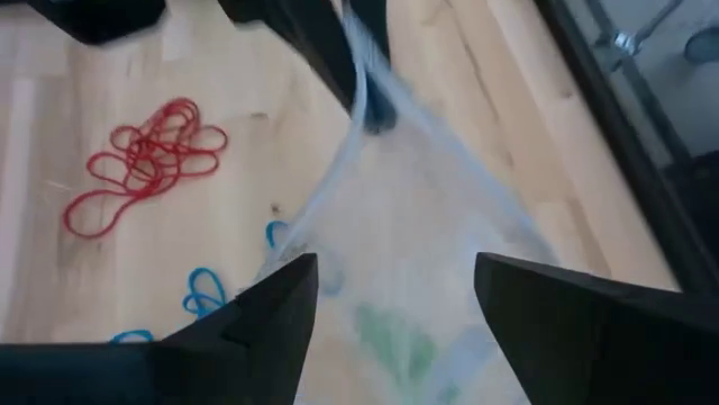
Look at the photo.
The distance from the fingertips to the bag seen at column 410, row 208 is 21 cm.
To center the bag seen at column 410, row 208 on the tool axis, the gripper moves 3 cm right and 6 cm down.
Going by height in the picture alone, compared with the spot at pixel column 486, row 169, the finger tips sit lower.
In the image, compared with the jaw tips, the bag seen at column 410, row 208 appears higher.
